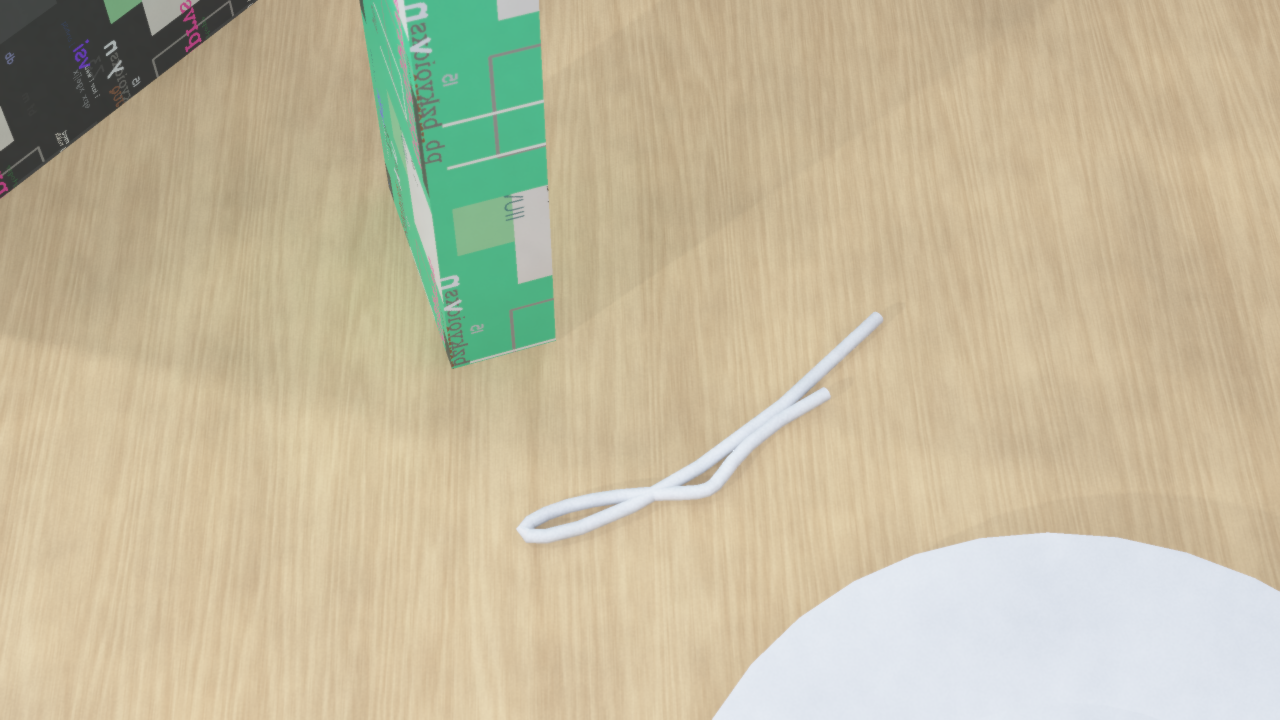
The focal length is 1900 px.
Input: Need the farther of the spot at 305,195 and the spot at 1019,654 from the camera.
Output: spot at 305,195
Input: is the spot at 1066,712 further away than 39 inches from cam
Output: No
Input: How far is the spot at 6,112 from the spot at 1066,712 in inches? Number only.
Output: 16.0
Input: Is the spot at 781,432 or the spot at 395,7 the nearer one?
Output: spot at 395,7
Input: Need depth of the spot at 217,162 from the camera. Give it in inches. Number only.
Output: 27.2
